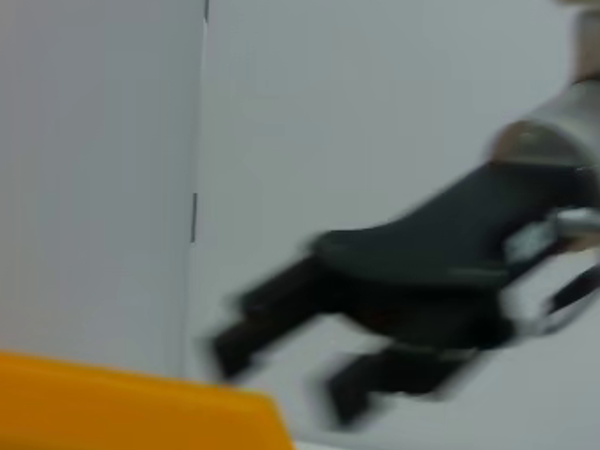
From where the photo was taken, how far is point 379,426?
0.906 metres

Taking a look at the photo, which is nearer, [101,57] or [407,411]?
[101,57]

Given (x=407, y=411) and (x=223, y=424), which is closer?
(x=223, y=424)

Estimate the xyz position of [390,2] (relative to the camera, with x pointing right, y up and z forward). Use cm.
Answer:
(7.0, 17.5, 87.3)

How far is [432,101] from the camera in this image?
0.870 meters

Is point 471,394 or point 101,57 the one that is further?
point 471,394

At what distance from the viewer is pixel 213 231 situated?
933 mm

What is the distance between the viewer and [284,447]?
23.06 inches

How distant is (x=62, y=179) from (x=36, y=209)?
0.037 m

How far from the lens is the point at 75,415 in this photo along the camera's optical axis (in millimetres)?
617

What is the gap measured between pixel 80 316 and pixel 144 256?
4.30 inches

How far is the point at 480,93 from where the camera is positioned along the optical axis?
859 mm

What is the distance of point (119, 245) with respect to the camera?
80.3 cm

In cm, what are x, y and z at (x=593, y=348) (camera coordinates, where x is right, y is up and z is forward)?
(22.5, -9.6, 85.5)

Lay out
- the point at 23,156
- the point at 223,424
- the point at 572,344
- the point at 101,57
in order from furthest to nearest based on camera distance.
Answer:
1. the point at 572,344
2. the point at 101,57
3. the point at 23,156
4. the point at 223,424

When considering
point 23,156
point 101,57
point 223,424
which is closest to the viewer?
point 223,424

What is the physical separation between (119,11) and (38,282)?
8.16 inches

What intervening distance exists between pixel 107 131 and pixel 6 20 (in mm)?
148

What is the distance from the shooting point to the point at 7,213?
651mm

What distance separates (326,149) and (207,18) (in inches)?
5.92

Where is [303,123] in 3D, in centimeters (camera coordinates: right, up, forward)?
(0.3, 8.4, 90.1)

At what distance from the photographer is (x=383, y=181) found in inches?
34.92

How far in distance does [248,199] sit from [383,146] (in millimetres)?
123
